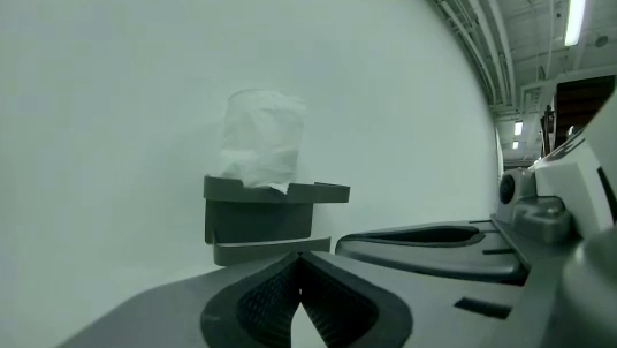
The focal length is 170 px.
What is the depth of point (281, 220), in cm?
26.7
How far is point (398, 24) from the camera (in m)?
0.486
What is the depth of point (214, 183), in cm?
14.4
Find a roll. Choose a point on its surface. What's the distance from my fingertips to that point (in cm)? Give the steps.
Where the fingertips would meet: pixel (308, 248), depth ≈ 11.0 cm
Roll: pixel (261, 140), depth ≈ 15.4 cm
Forward = object depth − fingertip depth = 15.4 − 11.0 = 4.4 cm
Right of the fingertips ≈ -3.9 cm
Down from the fingertips ≈ -8.0 cm
Straight-line distance = √(forward² + right² + down²) = √(4.4² + (-3.9)² + (-8.0)²) = 9.9 cm
